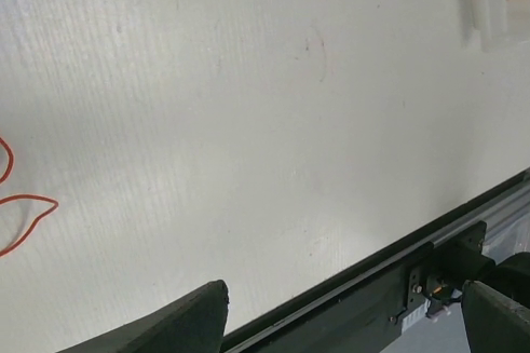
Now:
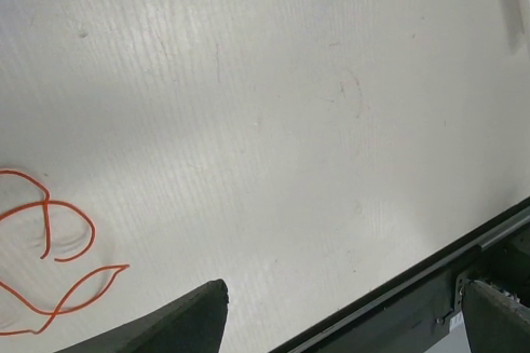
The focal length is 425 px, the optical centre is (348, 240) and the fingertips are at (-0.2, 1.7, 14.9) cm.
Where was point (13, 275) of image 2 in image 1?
out of view
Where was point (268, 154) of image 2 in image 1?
[226, 105]
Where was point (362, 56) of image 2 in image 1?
[328, 15]
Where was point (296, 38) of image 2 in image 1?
out of view
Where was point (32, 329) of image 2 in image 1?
out of view
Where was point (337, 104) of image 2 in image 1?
[301, 62]
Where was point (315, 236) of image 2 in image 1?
[272, 210]
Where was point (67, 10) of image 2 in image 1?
out of view
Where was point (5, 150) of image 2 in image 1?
out of view
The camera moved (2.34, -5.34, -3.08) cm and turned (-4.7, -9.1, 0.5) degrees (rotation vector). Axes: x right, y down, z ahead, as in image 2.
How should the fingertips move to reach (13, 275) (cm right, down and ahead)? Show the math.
In image 1: out of view, so can't triangulate
Estimated depth ≈ 25.9 cm
Right of the camera ≈ -20.7 cm
Down from the camera ≈ 2.2 cm
From the fingertips = (right, down, depth) − fingertips = (-20.7, 2.2, 25.9) − (-0.2, 1.7, 14.9) = (-20.5, 0.5, 11.0) cm
Would closing now pinch that exact spot? no
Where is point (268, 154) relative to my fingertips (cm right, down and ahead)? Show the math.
In image 1: (226, 105)
Lens distortion: small
With the camera's turn undone = (226, 105) rotated by (4.7, 9.1, -0.5) degrees = (293, 71)
Disparity in y = 71 − 154 = -83 px
Pixels from centre = 71 − 240 = -169 px
Depth = (focal length × move down − pixels from centre × move ahead) / disparity = (425 × (-5.34) − (-169) × (-3.08)) / (-83) = (-2269.5 − 520.52) / (-83) = -2790.02 / (-83) = 33.6 cm
Right of the camera = (x − centre x) × depth / focal length = (268 − 348) × 33.6 / 425 = -6.3 cm
Down from the camera = (y − centre y) × depth / focal length = (154 − 240) × 33.6 / 425 = -6.8 cm
From the fingertips = (right, down, depth) − fingertips = (-6.3, -6.8, 33.6) − (-0.2, 1.7, 14.9) = (-6.1, -8.5, 18.7) cm
Would closing now pinch that exact spot? no
